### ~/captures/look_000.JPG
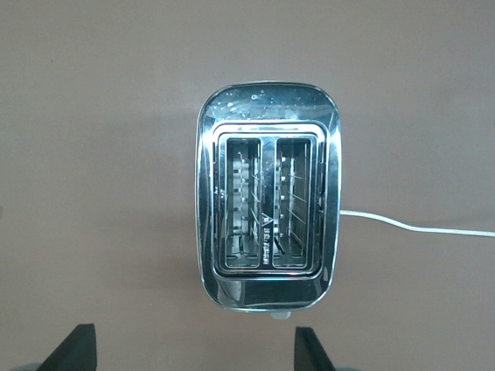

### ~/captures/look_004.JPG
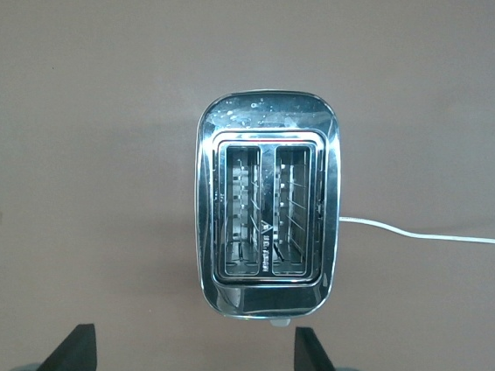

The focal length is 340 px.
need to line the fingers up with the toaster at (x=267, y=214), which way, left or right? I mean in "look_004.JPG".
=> Right
